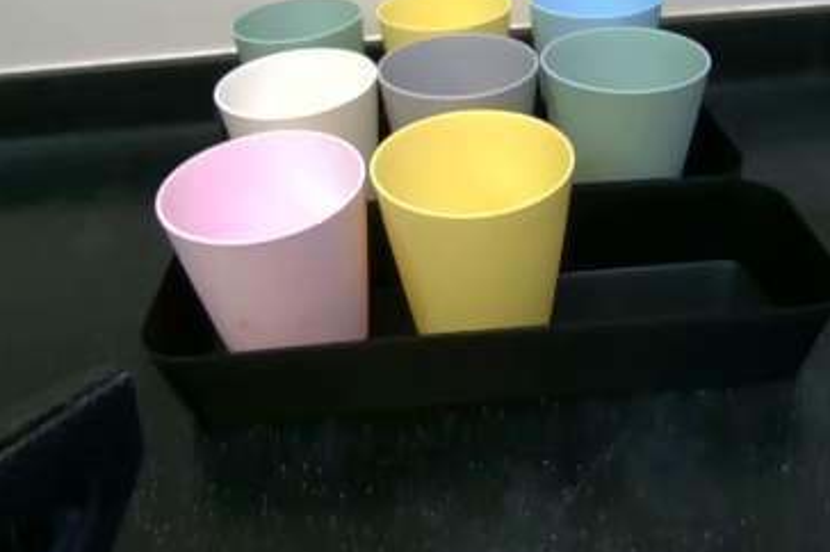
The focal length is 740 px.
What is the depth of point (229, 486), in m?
0.263
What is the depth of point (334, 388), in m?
0.275
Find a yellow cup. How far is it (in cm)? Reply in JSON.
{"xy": [475, 165], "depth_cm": 30.3}
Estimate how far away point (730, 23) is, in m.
0.470
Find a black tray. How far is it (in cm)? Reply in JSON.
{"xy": [703, 277], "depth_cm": 33.4}
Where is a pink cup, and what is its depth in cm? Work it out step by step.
Pixel: (263, 206)
Edge pixels: (255, 135), (274, 347)
Apparent size = √((274 − 255)² + (347 − 135)²) = 213 px
Actual size ≈ 8.6 cm
Depth = focal length × actual size / apparent size = 740 × 8.6 / 213 = 29.9 cm
